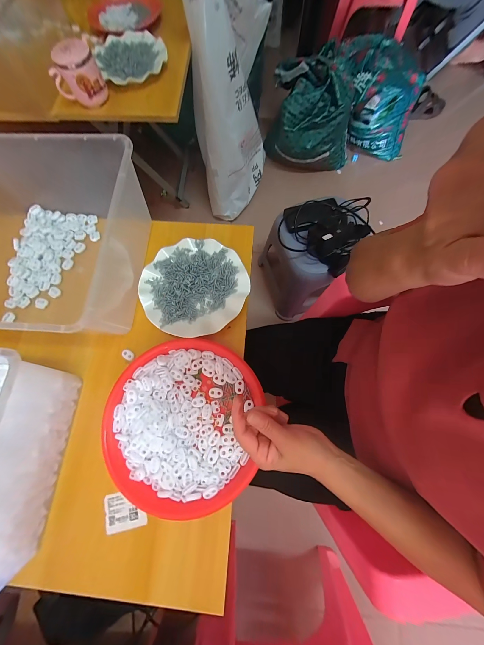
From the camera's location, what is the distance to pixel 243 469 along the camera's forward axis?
0.33 meters

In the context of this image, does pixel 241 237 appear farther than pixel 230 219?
No

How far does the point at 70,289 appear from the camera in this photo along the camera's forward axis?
0.42 m

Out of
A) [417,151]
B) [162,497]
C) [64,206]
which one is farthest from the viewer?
[417,151]

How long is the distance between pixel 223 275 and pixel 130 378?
230 mm

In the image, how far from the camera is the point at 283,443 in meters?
0.26

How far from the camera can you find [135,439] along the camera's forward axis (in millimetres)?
334

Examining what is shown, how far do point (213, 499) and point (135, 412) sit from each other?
0.17 m

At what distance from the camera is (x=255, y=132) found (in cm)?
81.4

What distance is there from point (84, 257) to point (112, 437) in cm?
33.1

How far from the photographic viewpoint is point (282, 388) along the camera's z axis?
0.50 m

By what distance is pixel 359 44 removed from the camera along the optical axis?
0.77m

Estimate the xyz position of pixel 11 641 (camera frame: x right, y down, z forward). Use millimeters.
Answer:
(-602, 834, 598)

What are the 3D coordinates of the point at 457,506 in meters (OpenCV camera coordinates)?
(0.194, 0.166, 0.206)

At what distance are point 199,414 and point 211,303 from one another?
0.610 ft

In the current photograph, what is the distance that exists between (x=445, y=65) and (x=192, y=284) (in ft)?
4.95

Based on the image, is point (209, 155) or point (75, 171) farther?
point (209, 155)

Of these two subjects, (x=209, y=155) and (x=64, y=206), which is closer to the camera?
(x=64, y=206)

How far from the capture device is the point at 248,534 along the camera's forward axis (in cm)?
71.2

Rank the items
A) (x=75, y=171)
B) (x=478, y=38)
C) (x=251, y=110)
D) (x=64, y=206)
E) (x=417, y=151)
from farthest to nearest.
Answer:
(x=417, y=151), (x=478, y=38), (x=251, y=110), (x=64, y=206), (x=75, y=171)

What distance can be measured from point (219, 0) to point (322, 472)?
0.91 metres

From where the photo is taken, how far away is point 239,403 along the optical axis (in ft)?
0.88

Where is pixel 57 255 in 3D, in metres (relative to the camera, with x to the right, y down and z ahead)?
(-0.349, -0.126, 0.432)
